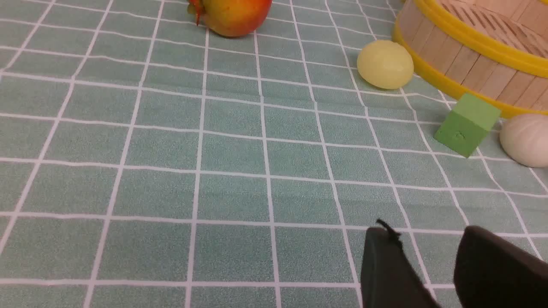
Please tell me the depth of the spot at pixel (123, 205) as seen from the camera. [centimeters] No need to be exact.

Approximately 22 cm.

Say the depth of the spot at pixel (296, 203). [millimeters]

The camera is 248 mm from the spot at pixel (296, 203).

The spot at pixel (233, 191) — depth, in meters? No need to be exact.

Estimated at 0.24 m.

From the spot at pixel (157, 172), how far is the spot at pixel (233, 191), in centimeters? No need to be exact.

Looks like 5 cm.

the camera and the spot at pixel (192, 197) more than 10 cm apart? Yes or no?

yes

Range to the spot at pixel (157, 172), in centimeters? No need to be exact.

It's roughly 24 cm from the lens.

